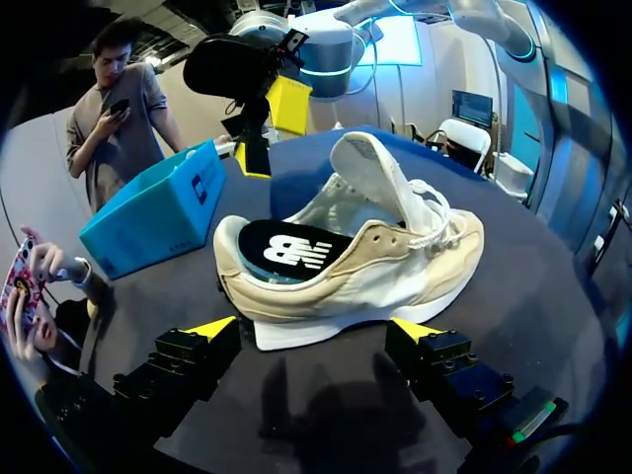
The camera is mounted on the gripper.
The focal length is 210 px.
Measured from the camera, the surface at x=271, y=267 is 6 inches away.
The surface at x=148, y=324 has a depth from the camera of 9 inches.
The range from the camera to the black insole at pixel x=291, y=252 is 6 inches.
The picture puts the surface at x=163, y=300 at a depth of 10 inches.
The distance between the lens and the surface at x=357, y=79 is 63 inches.
